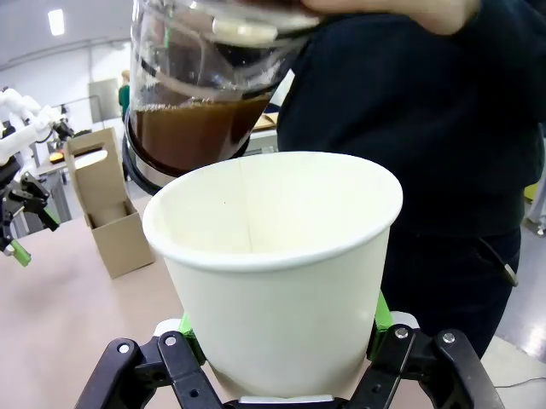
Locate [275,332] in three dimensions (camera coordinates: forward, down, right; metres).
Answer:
(0.080, 0.033, 0.001)

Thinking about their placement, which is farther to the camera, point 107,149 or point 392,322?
point 107,149

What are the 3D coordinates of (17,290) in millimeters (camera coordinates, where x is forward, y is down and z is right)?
(413, 144, -462)

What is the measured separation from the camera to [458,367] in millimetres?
77

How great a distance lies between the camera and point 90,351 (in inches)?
11.85

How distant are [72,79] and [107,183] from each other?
6084 mm

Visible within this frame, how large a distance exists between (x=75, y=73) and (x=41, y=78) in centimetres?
72.1

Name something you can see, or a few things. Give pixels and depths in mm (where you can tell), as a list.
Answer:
- dark brown drink [192, 135]
- cup [281, 281]: 71 mm

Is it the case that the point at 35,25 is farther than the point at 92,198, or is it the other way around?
the point at 35,25

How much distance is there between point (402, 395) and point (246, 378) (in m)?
0.212

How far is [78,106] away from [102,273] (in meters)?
6.126

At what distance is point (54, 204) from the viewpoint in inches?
69.08

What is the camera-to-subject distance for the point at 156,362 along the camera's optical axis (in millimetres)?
95

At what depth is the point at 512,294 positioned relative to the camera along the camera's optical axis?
4.521 ft

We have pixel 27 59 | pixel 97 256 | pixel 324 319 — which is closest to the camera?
pixel 324 319

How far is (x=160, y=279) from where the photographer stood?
0.443m

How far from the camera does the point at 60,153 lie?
1.684 metres

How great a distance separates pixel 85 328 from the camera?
1.114ft
